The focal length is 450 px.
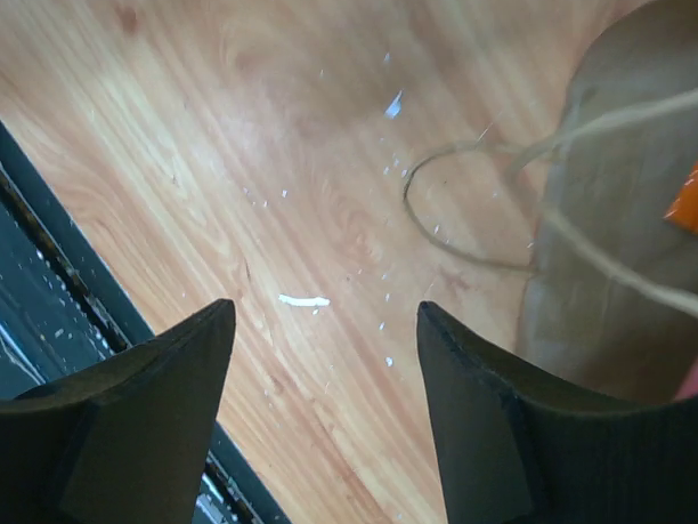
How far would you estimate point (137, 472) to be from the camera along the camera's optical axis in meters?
0.080

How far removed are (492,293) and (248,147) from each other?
0.598ft

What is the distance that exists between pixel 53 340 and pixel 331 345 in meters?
0.211

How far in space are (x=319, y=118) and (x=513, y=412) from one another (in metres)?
0.235

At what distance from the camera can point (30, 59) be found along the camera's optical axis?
27.7cm

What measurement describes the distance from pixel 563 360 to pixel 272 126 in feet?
0.784

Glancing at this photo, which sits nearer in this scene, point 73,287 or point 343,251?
point 343,251

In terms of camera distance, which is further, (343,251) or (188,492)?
(343,251)

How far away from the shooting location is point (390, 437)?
322mm

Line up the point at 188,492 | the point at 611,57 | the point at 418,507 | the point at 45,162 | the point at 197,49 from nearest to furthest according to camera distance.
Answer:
the point at 188,492 < the point at 611,57 < the point at 197,49 < the point at 45,162 < the point at 418,507

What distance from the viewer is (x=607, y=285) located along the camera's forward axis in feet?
0.905

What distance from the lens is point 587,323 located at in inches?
11.09

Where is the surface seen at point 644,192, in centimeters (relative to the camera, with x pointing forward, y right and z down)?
(26.0, 17.5, -4.1)

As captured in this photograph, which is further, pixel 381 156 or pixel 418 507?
pixel 418 507

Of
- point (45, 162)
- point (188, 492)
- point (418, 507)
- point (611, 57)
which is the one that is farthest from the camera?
point (418, 507)

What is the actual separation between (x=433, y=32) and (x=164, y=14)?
0.162 metres

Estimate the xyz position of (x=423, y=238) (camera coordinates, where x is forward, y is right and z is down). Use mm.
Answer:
(283, 48, -15)

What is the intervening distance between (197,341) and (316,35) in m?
0.214

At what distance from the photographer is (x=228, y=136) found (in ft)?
0.913

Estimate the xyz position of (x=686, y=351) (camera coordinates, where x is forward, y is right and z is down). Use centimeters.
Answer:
(28.1, 21.3, 5.6)

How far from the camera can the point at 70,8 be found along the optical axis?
0.267 m

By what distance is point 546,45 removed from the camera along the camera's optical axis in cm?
24.8

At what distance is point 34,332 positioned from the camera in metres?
0.327
